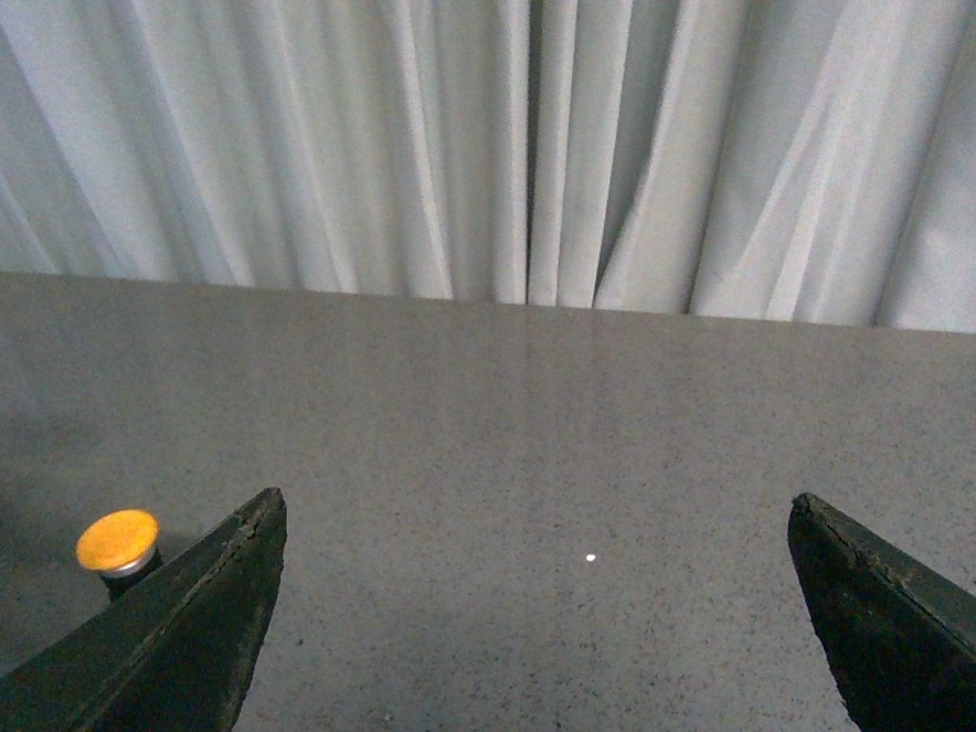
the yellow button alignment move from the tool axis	Left 0.200 m; down 0.161 m.
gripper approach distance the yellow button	0.151 m.
